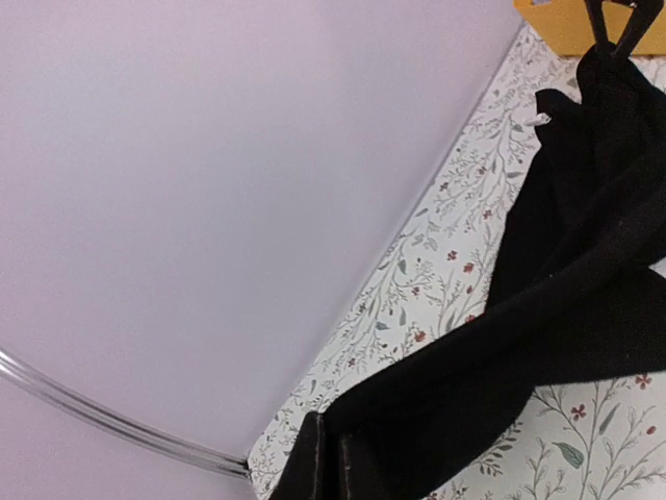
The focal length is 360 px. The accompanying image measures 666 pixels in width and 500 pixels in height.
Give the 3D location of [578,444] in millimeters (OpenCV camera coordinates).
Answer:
(202, 162, 209)

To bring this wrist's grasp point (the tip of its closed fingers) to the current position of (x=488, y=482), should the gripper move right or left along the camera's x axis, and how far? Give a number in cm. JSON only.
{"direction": "right", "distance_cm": 14.4}

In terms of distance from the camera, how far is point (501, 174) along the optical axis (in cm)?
45.6

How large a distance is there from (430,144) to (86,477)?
78.5 centimetres

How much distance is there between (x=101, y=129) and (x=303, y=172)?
12.28 inches

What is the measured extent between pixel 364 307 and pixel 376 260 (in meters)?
0.088

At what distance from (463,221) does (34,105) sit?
650mm

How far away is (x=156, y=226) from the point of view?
0.473 meters

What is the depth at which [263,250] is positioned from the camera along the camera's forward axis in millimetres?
535

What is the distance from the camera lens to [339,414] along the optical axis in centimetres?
8.5

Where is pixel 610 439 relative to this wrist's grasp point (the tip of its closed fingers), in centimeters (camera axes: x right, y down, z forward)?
(22.0, 10.0, 9.5)

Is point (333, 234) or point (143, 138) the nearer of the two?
point (143, 138)

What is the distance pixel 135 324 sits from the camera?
48.8cm

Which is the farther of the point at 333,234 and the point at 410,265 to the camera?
the point at 333,234

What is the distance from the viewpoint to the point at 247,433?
0.593 meters

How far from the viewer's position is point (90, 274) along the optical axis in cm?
44.8

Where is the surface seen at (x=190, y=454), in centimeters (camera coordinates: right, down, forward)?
(-25.7, 38.7, 54.4)

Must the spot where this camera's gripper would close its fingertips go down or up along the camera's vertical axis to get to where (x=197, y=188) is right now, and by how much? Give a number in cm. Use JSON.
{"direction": "up", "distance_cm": 13.4}

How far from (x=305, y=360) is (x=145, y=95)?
498 millimetres

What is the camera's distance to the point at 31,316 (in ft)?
1.379

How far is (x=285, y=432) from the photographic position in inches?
20.93

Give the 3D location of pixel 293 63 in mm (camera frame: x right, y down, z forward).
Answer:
(-55, -276, 489)

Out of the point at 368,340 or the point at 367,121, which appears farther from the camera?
the point at 367,121

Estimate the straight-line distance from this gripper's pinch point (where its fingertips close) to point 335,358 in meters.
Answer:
0.466

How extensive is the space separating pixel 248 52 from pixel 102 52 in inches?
8.70
